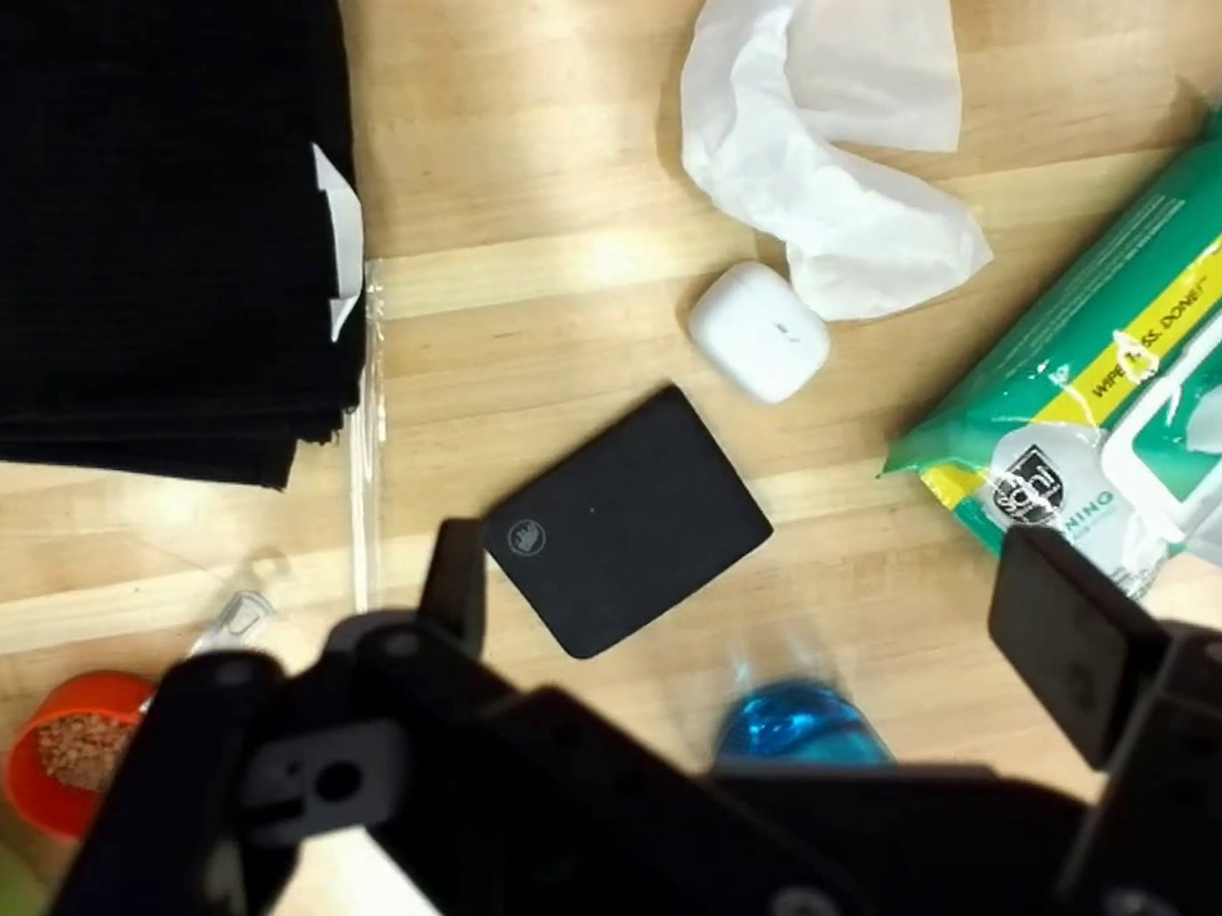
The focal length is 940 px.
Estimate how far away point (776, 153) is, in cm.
39.5
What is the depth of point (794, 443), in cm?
46.6
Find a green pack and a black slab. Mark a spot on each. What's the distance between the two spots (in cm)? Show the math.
Green pack: at (1123, 339), depth ≈ 41.3 cm
Black slab: at (637, 527), depth ≈ 45.2 cm
Gap across the image ≈ 22.7 cm
Depth gap = 45.2 - 41.3 = 3.9 cm
Distance = √(gap across the image² + depth gap²) = √(22.7² + 3.9²) = 23.0 cm
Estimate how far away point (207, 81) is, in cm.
37.4
